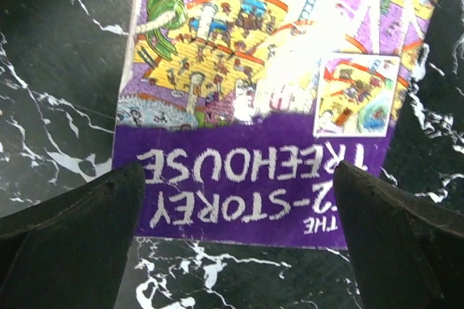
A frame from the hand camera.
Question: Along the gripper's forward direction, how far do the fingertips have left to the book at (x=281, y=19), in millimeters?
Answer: About 41 millimeters.

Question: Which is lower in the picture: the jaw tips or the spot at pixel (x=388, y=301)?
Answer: The spot at pixel (x=388, y=301).

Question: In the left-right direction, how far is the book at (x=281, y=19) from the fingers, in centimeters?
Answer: Right by 1.8 centimeters.

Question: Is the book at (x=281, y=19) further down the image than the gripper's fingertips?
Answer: No.

